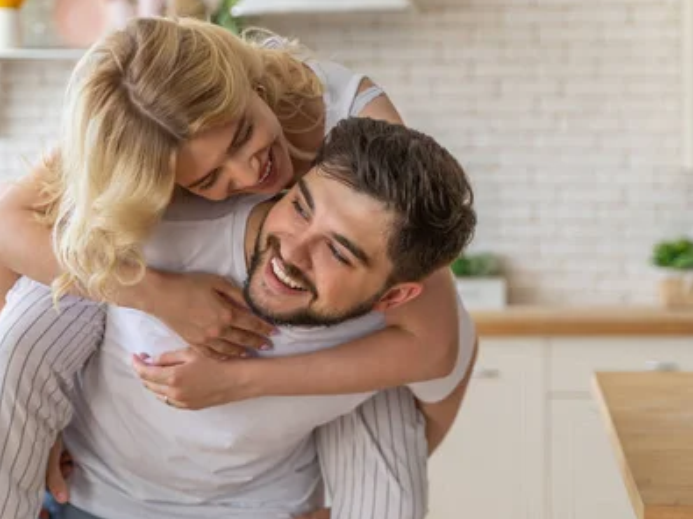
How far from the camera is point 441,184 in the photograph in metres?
1.84

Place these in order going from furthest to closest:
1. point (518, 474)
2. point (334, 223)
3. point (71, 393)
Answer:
point (518, 474) > point (71, 393) > point (334, 223)

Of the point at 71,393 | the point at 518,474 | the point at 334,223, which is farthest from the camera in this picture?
the point at 518,474

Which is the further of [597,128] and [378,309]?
[597,128]

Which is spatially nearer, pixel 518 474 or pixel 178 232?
pixel 178 232

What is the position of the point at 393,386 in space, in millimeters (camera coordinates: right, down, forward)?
(69, 186, 2105)

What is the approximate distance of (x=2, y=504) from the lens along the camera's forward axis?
2042 millimetres

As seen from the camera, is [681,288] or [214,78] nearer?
[214,78]

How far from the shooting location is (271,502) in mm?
2271

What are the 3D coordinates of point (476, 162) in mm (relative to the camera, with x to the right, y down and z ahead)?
(444, -334, 4929)

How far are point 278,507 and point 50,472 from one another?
364 mm

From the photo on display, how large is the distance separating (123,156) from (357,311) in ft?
1.23

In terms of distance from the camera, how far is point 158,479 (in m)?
2.23

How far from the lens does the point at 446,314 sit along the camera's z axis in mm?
2053

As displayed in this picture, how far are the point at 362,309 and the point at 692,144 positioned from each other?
9.57 ft

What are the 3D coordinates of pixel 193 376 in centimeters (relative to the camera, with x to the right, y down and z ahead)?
(-21, 16, 200)

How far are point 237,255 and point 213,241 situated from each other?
1.9 inches

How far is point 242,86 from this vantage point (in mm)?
1936

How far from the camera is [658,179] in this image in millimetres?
4881

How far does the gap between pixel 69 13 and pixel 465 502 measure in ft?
6.92

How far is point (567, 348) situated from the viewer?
440 centimetres

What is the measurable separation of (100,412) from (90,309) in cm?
18

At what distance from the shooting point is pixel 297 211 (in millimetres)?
1860
